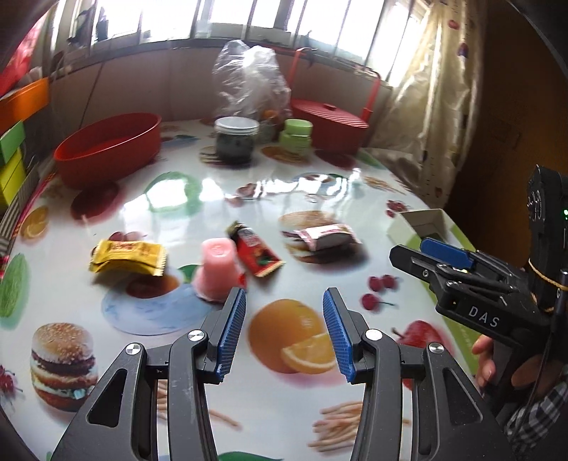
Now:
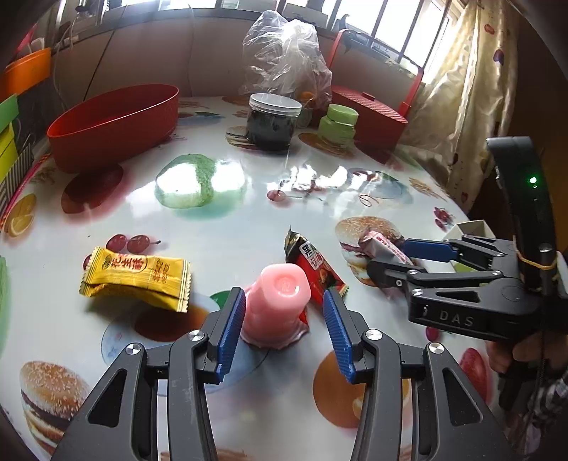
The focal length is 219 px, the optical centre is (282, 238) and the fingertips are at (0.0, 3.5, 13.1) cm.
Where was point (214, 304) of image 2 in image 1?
[182, 273]
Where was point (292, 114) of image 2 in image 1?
[250, 133]
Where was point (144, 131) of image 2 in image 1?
[133, 155]
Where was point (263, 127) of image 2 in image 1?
[227, 146]
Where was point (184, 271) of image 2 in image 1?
[161, 251]
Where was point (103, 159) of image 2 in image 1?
[102, 178]
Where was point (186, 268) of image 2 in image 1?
[163, 250]
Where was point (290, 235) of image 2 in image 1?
[234, 224]
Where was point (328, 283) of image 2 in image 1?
[263, 258]
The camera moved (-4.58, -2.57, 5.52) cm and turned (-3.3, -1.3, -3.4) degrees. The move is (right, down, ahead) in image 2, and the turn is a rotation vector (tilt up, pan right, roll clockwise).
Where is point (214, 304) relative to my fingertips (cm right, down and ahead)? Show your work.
In image 1: (182, 273)
Lens distortion: small
Corrected for the turn = (182, 273) rotated by (3.3, 1.3, 3.4) degrees = (187, 254)
Shift in y = 254 - 304 = -50 px
Pixels from centre = 254 - 238 = 16 px
Depth = (focal length * move down - pixels from centre * move ahead) / shift = (219 * (-2.57) - 16 * 5.52) / (-50) = (-562.83 - 88.32) / (-50) = -651.15 / (-50) = 13.0 cm
Right of the camera ~ -4.3 cm
Down from the camera ~ 4.2 cm
From the fingertips = (right, down, depth) - fingertips = (-4.3, 4.2, 13.0) - (0.0, 3.5, 13.1) = (-4.3, 0.7, -0.1) cm
Would the fingertips close on that exact spot? maybe
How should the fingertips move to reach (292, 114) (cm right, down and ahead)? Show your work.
In image 1: (250, 133)
Lens distortion: too large to triangulate
Depth by eye ~ 24.8 cm
Right of the camera ~ 1.4 cm
Down from the camera ~ -16.0 cm
From the fingertips = (right, down, depth) - fingertips = (1.4, -16.0, 24.8) - (0.0, 3.5, 13.1) = (1.4, -19.5, 11.7) cm
Would the fingertips close on that exact spot? no
